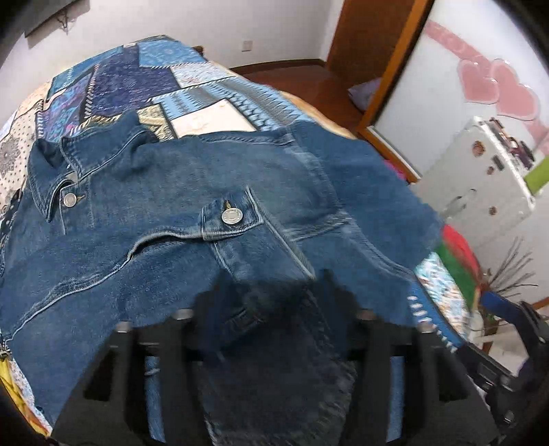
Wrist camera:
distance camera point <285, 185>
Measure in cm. 20.1 centimeters
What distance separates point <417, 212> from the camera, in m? 0.227 meters
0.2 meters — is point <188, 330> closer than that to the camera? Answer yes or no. yes
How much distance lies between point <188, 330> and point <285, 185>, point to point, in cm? 15.8 centimeters
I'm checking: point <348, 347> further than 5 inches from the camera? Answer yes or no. no
